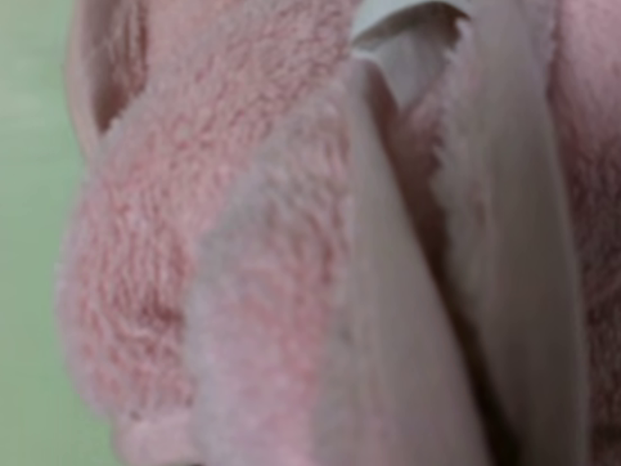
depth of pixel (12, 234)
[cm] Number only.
20.2
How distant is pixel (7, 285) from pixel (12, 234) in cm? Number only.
1.3
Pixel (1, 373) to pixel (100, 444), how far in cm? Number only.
3.1
